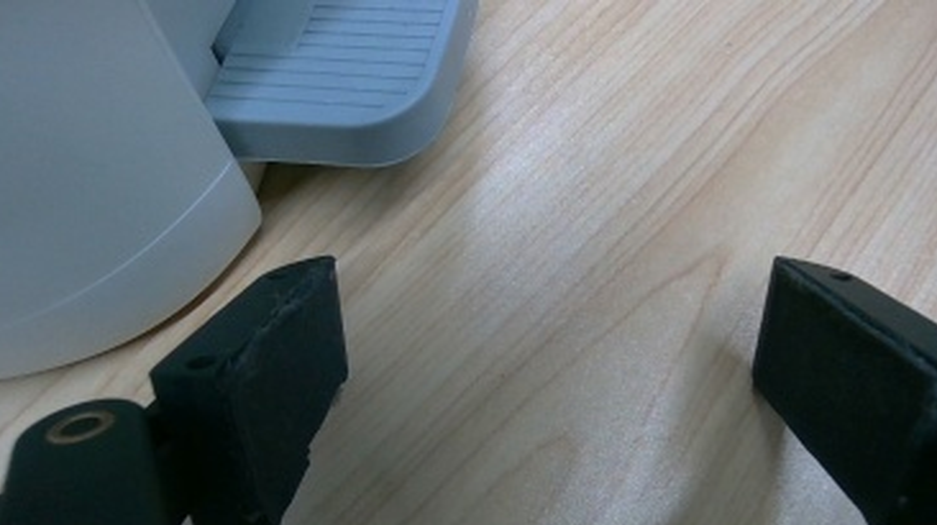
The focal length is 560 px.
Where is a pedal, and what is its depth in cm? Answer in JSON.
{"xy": [344, 78], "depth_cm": 9.3}
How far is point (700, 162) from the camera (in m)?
0.124
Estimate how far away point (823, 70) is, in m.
0.137
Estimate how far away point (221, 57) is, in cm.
9.5
